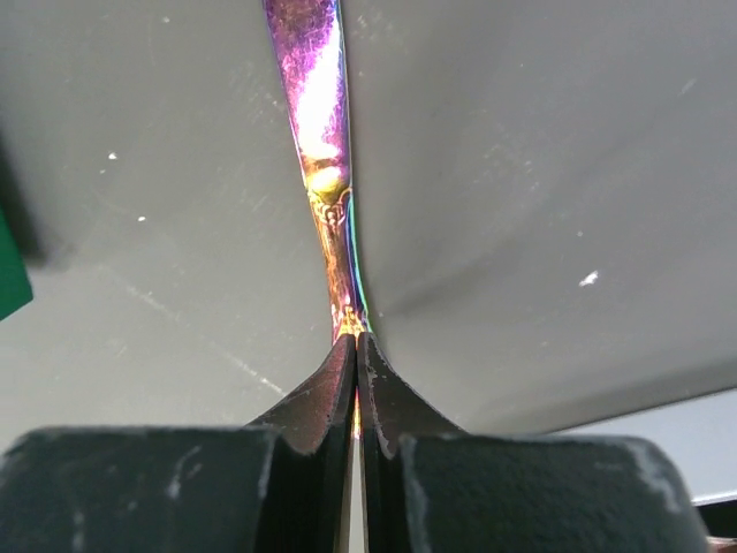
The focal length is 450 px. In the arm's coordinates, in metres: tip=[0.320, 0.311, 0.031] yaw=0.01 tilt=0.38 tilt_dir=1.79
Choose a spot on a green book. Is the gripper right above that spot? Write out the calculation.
Green book: at (16, 294)
Where the gripper would land: (359, 324)
Error right in the image: about -0.113 m
Error up in the image: about 0.012 m
Image right, in the arm's axes = (cos(yaw), sin(yaw)) = (cos(0.01), sin(0.01)) = (1.000, 0.010)
Image up, in the arm's axes = (-sin(yaw), cos(yaw)) = (-0.010, 1.000)
Move = error right * image right + error up * image up = -0.113 * (1.000, 0.010) + 0.012 * (-0.010, 1.000) = (-0.113, 0.011) m
Goal = tip + move = (0.320, 0.311) + (-0.113, 0.011) = (0.207, 0.322) m
Distance to move = sqrt((-0.113)^2 + 0.011^2) = 0.114 m
Lined up (within 0.02 m)? 0.114 >= 0.02, so no
